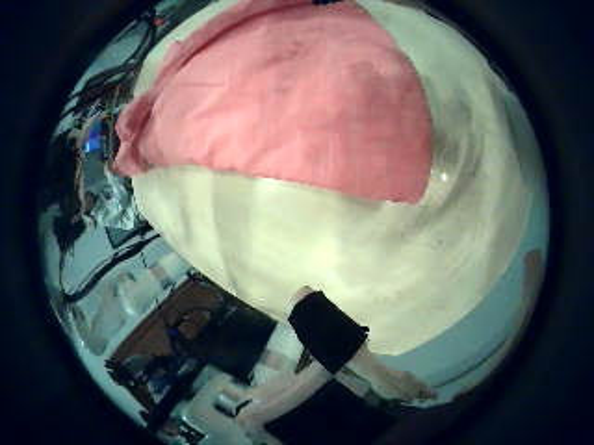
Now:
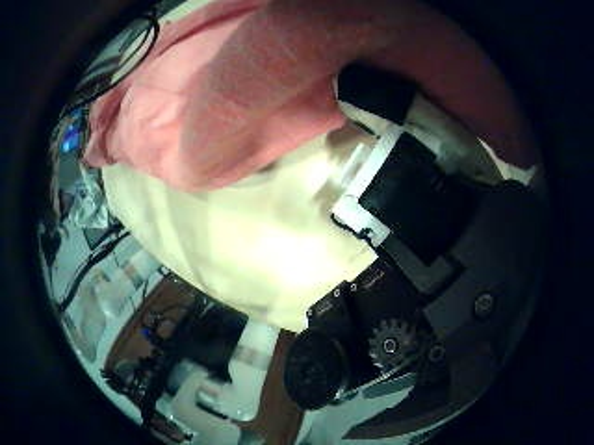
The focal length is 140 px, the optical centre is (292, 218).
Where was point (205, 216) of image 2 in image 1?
[247, 219]
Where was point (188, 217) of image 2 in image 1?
[228, 220]
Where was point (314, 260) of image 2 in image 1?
[357, 263]
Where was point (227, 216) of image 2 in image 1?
[272, 219]
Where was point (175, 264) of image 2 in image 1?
[206, 266]
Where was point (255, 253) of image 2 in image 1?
[297, 256]
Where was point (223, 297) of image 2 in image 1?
[253, 301]
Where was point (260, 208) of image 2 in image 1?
[309, 211]
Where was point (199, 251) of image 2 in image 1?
[236, 254]
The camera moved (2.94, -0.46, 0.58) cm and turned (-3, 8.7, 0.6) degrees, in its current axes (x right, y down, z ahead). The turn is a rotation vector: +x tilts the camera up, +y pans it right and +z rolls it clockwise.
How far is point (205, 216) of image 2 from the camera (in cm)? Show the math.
Match in image 1: (247, 219)
Lens distortion: too large to triangulate
Depth ≈ 17.3 cm
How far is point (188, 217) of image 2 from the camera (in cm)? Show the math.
Match in image 1: (228, 220)
Lens distortion: too large to triangulate
Depth ≈ 18.4 cm
